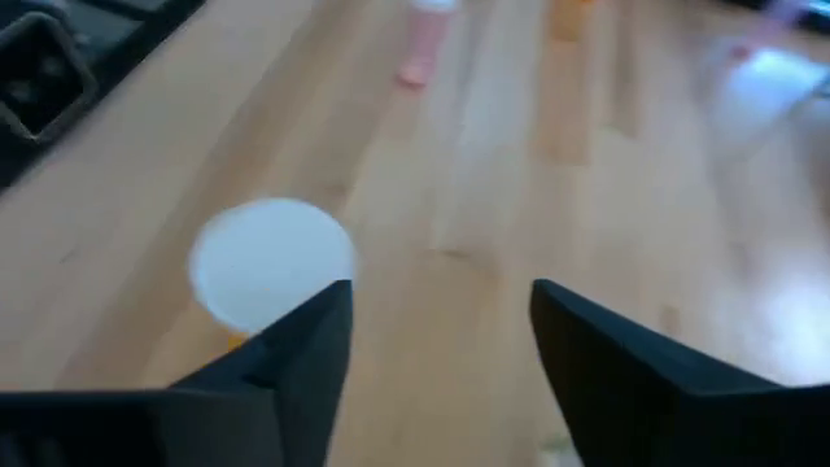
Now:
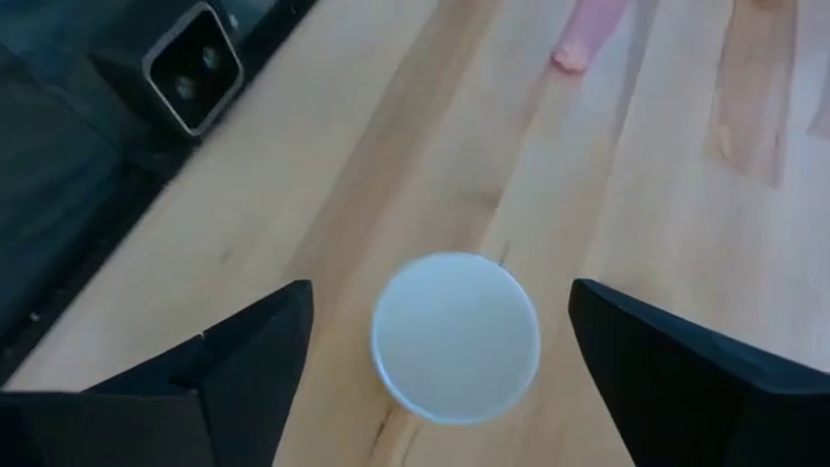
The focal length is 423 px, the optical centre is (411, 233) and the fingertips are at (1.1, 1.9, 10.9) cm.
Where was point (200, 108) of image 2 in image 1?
[43, 114]
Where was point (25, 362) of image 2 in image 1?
out of view
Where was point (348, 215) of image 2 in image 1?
[202, 212]
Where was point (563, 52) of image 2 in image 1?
[407, 71]
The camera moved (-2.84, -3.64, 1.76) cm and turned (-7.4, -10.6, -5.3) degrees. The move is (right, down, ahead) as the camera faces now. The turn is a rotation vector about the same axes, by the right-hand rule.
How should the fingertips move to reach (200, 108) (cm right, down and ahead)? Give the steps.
In image 1: (43, 114)
Lens distortion: small
Without the rotation = (43, 114) rotated by (7.4, 10.6, 5.3) degrees = (163, 44)
Shift in y = 44 - 108 = -64 px
Pixels from centre = 44 - 233 = -189 px
Depth = (focal length × move down - pixels from centre × move ahead) / shift = (423 × (-3.64) - (-189) × 1.76) / (-64) = (-1539.72 - (-332.64)) / (-64) = -1207.08 / (-64) = 18.9 cm
Right of the camera = (x - centre x) × depth / focal length = (200 - 411) × 18.9 / 423 = -9.4 cm
Down from the camera = (y - centre y) × depth / focal length = (108 - 233) × 18.9 / 423 = -5.6 cm
Offset = (right, down, depth) - fingertips = (-9.4, -5.6, 18.9) - (1.1, 1.9, 10.9) = (-10.5, -7.5, 8.0) cm
Between the fingers? no
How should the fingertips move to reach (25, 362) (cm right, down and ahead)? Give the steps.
In image 1: out of view, so can't triangulate
Depth by eye ≈ 15.7 cm
Right of the camera ≈ -14.5 cm
Down from the camera ≈ 4.8 cm
Offset = (right, down, depth) - fingertips = (-14.5, 4.8, 15.7) - (1.1, 1.9, 10.9) = (-15.6, 2.9, 4.8) cm
Between the fingers? no
